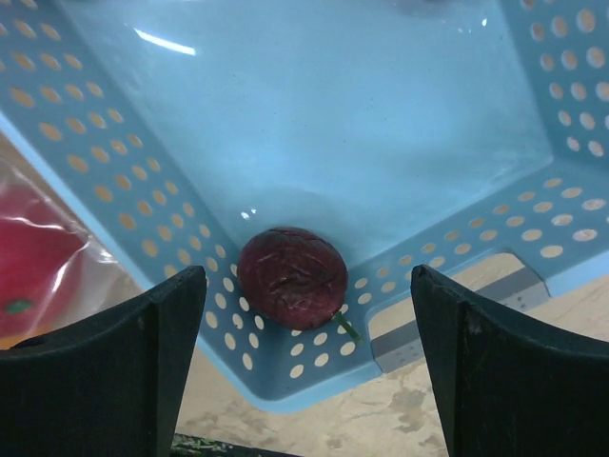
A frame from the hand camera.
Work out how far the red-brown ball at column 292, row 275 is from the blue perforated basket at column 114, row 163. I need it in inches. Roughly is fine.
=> 4 inches
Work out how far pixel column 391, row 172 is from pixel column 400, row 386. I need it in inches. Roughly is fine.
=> 7 inches
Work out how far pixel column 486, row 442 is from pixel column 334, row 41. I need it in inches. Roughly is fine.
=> 7 inches
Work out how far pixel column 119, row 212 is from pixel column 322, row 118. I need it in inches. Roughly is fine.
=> 4 inches
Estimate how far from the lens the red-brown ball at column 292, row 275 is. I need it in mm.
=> 183 millimeters
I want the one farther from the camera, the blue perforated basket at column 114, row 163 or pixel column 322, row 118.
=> Pixel column 322, row 118
